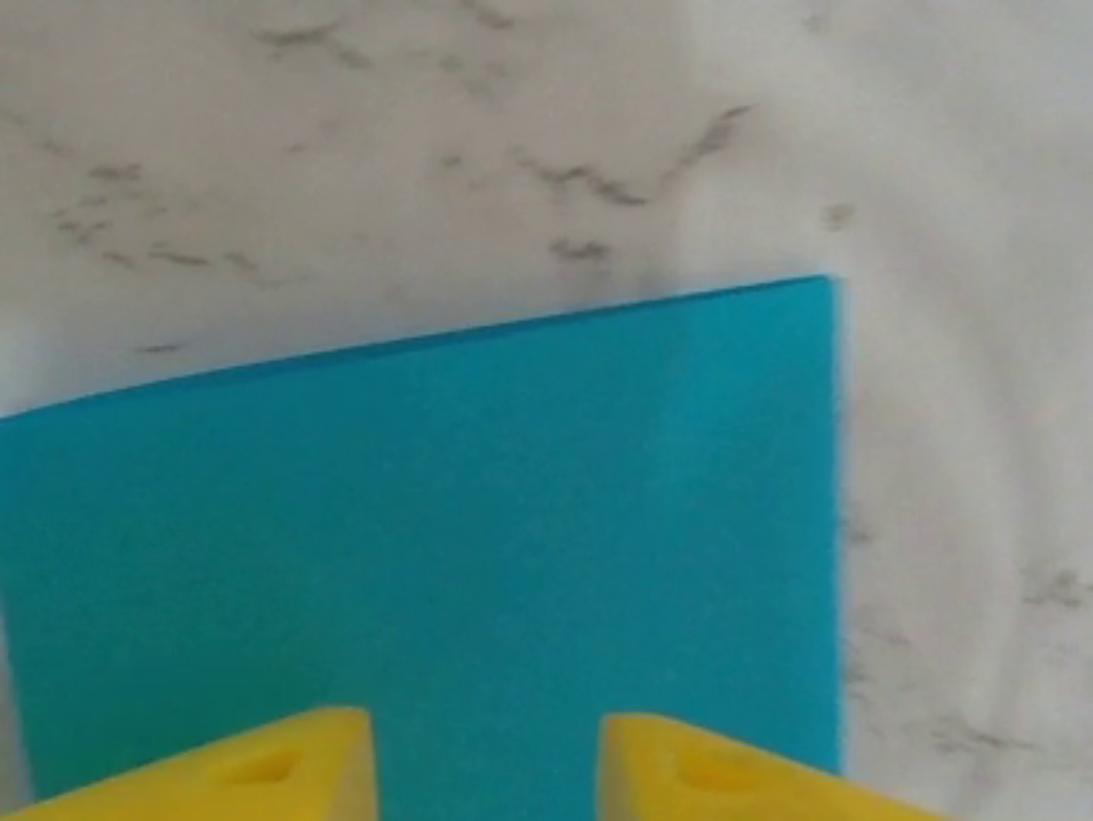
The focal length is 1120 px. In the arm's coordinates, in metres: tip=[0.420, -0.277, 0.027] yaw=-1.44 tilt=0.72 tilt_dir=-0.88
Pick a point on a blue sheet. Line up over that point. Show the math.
Blue sheet: pixel (496, 539)
Spot straight below the gripper: (409, 719)
Gap right in the image ≈ 0.009 m
Gap up in the image ≈ 0.016 m
Image right, in the arm's axes = (cos(yaw), sin(yaw)) = (cos(-1.44), sin(-1.44)) = (0.130, -0.991)
Image up, in the arm's axes = (-sin(yaw), cos(yaw)) = (0.991, 0.130)
Move = gap right × image right + gap up × image up = 0.009 × (0.130, -0.991) + 0.016 × (0.991, 0.130) = (0.017, -0.007) m
New position = tip + move = (0.420, -0.277) + (0.017, -0.007) = (0.437, -0.284) m
Distance to move = √(0.017² + (-0.007)²) = 0.018 m
Lined up to begin with (within 0.02 m)? 0.018 < 0.02, so yes
